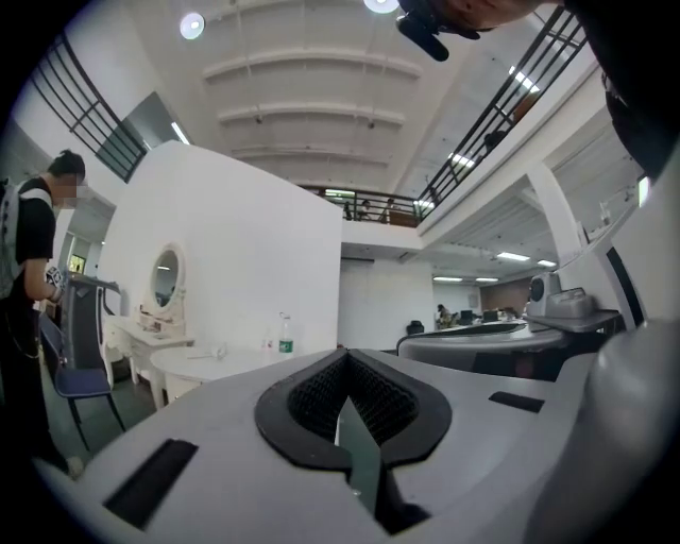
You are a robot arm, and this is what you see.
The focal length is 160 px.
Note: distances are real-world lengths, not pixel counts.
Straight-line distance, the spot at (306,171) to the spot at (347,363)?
Roughly 549.4 cm in a straight line.
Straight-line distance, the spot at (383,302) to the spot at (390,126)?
Roughly 414.4 cm in a straight line.
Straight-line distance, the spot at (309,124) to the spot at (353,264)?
Roughly 357.7 cm in a straight line.
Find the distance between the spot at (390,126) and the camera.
Estimated at 299.8 cm.
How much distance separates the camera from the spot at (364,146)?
360.9 cm, roughly.
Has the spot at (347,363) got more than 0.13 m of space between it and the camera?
No
